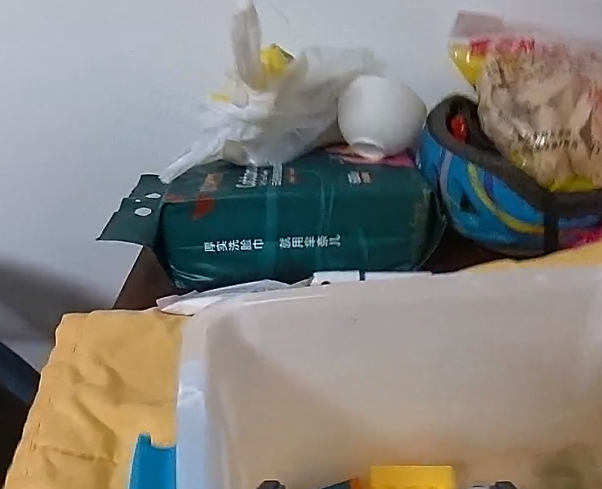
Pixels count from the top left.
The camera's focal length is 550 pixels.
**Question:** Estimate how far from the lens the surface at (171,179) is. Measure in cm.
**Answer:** I'd say 56.4cm.

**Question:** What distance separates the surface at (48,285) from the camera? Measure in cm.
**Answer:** It's 77.9cm away.

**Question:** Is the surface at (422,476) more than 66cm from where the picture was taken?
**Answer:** No.

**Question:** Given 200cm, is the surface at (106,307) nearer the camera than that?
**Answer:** Yes.

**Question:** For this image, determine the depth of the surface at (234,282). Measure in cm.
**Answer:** Around 54.3cm.

